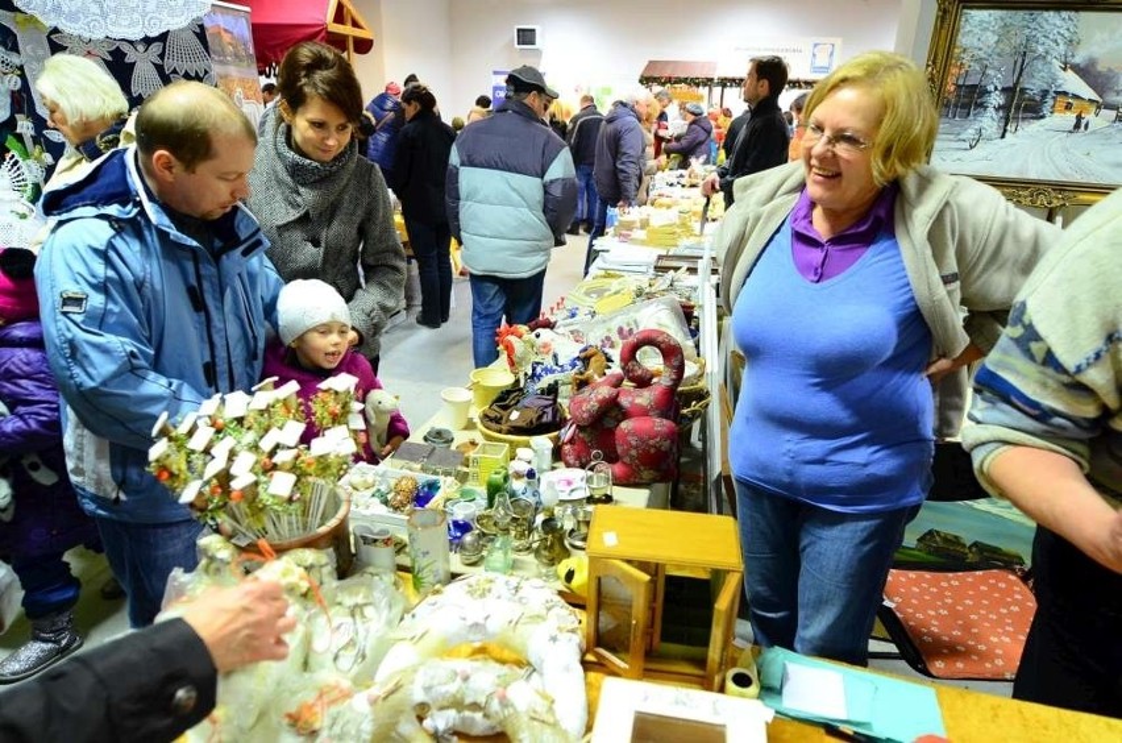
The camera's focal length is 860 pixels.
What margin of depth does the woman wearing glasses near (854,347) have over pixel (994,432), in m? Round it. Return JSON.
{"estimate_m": 0.3}
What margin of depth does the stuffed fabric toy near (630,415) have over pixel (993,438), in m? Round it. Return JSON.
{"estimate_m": 0.9}
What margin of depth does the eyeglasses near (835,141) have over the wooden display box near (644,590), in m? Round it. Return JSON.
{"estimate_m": 0.2}
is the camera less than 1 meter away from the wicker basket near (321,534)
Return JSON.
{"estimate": false}
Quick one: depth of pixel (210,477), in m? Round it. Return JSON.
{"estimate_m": 1.2}
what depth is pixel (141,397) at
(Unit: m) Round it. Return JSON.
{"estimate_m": 1.5}
